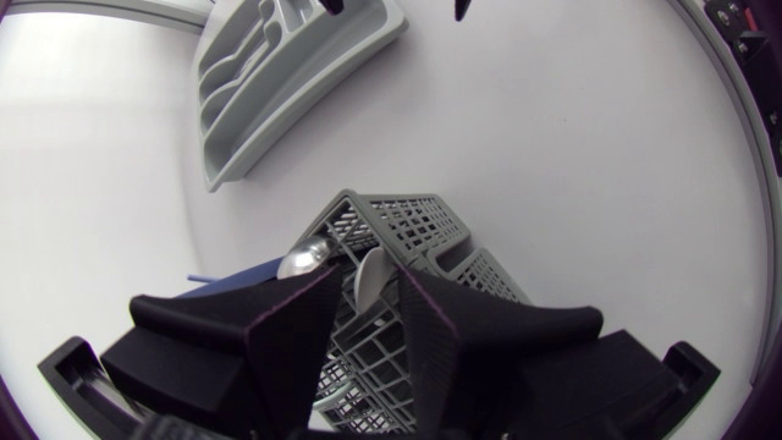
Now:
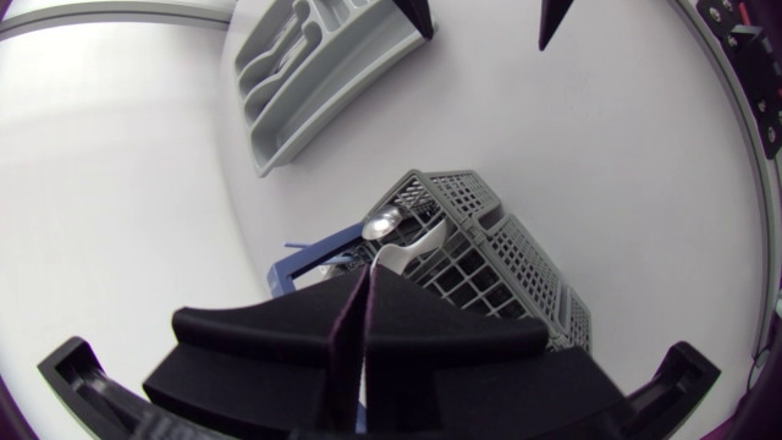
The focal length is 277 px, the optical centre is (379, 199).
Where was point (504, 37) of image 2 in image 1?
[483, 37]
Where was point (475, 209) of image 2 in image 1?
[434, 244]
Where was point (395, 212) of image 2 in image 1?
[323, 245]
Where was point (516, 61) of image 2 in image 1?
[497, 64]
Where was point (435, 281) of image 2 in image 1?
[375, 338]
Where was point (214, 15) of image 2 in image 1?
[189, 17]
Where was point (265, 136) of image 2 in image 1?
[218, 147]
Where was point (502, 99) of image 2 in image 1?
[479, 108]
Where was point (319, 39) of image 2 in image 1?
[278, 40]
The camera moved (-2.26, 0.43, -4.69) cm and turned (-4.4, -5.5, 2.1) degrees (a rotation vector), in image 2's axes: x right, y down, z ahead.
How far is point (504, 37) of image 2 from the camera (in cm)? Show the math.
Same point in image 1: (483, 37)
Lens distortion: too large to triangulate
Estimated depth ~ 23.0 cm
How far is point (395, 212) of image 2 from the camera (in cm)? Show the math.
Same point in image 1: (323, 245)
Lens distortion: small
With the camera's turn undone = (323, 245) rotated by (4.4, 5.5, -2.1) degrees = (352, 224)
Parallax in x = 352 - 395 = -43 px
Pixels from centre = 352 - 379 = -27 px
Depth = (focal length * move right - pixels from centre * move ahead) / parallax = (277 * (-2.26) - (-27) * (-4.69)) / (-43) = (-626.02 - 126.63) / (-43) = -752.65 / (-43) = 17.5 cm
